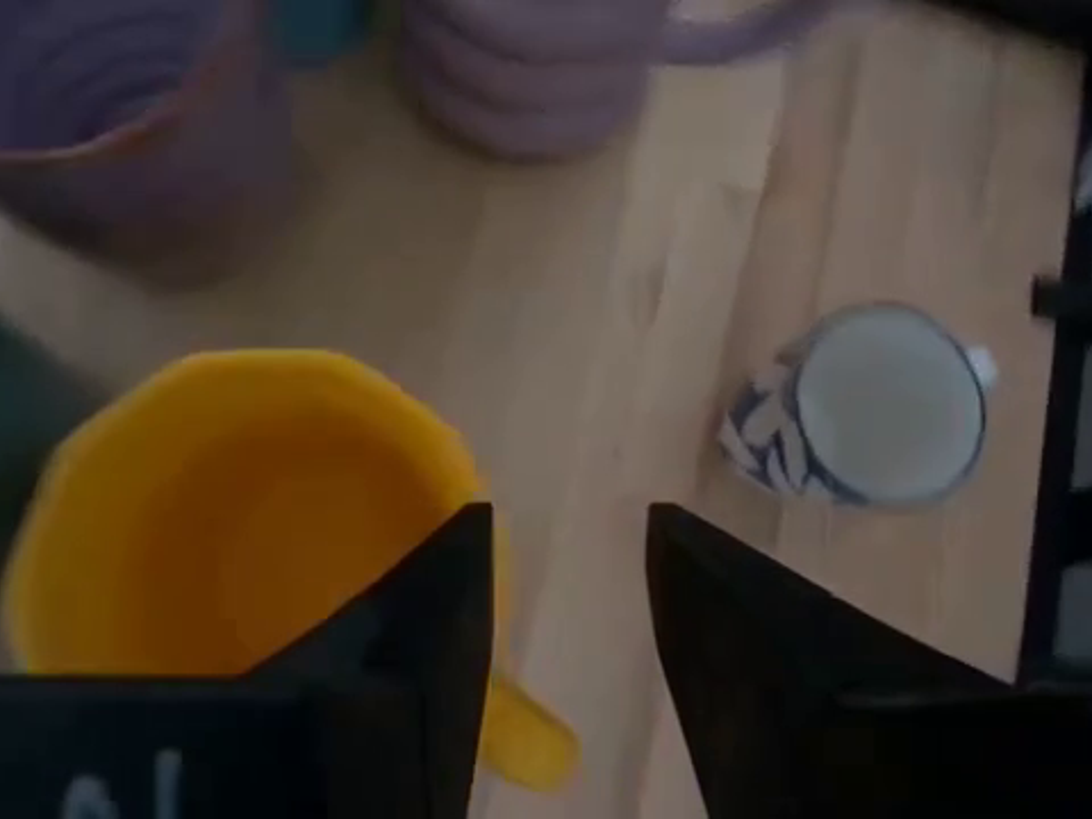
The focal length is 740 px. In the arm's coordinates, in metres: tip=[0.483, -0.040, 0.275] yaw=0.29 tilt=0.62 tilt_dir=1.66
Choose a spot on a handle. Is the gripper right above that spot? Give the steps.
Handle: pixel (526, 740)
Where the gripper would land: (461, 589)
Gap right in the picture ≈ 0.000 m
Gap up in the picture ≈ -0.035 m
Picture right, in the arm's axes = (cos(yaw), sin(yaw)) = (cos(0.29), sin(0.29)) = (0.958, 0.286)
Picture up, in the arm's axes = (-sin(yaw), cos(yaw)) = (-0.286, 0.958)
Move = gap right × picture right + gap up × picture up = 0.000 × (0.958, 0.286) + (-0.035) × (-0.286, 0.958) = (0.010, -0.034) m
Goal = tip + move = (0.483, -0.040) + (0.010, -0.034) = (0.493, -0.074) m
Distance to move = √(0.010² + (-0.034)²) = 0.035 m
Lined up (within 0.02 m)? 0.035 ≥ 0.02, so no
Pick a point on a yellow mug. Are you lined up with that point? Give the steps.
Yellow mug: pixel (269, 453)
Where the gripper would land: (461, 589)
Gap right in the picture ≈ -0.062 m
Gap up in the picture ≈ 0.029 m
Picture right, in the arm's axes = (cos(yaw), sin(yaw)) = (cos(0.29), sin(0.29)) = (0.958, 0.286)
Picture up, in the arm's axes = (-sin(yaw), cos(yaw)) = (-0.286, 0.958)
Move = gap right × picture right + gap up × picture up = -0.062 × (0.958, 0.286) + 0.029 × (-0.286, 0.958) = (-0.068, 0.010) m
Goal = tip + move = (0.483, -0.040) + (-0.068, 0.010) = (0.415, -0.030) m
Distance to move = √((-0.068)² + 0.010²) = 0.069 m
Lined up (within 0.02 m)? 0.069 ≥ 0.02, so no
